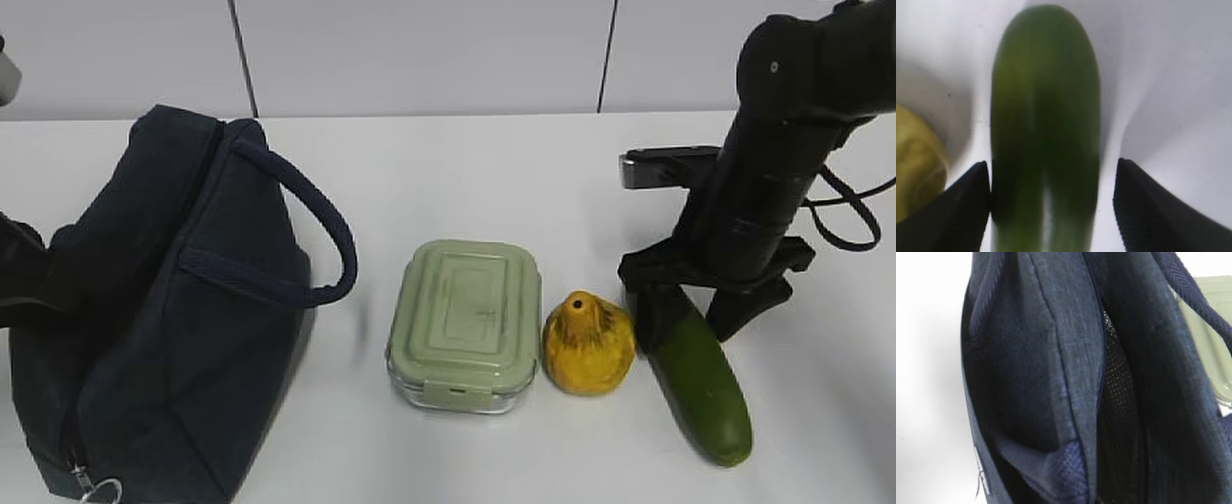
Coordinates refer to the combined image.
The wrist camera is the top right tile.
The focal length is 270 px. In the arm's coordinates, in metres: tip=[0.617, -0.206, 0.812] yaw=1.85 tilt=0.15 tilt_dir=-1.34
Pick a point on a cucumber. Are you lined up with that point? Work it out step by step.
Cucumber: at (1045, 108)
Spot straight below the gripper: (1052, 177)
Error right in the image ≈ 0.000 m
Error up in the image ≈ 0.039 m
Image right, in the arm's axes = (cos(yaw), sin(yaw)) = (cos(1.85), sin(1.85)) = (-0.276, 0.961)
Image up, in the arm's axes = (-sin(yaw), cos(yaw)) = (-0.961, -0.276)
Move = error right × image right + error up × image up = 0.000 × (-0.276, 0.961) + 0.039 × (-0.961, -0.276) = (-0.037, -0.011) m
New position = tip + move = (0.617, -0.206) + (-0.037, -0.011) = (0.580, -0.217) m
Length of the move = √((-0.037)² + (-0.011)²) = 0.039 m
Lined up (within 0.02 m)? 0.039 ≥ 0.02, so no
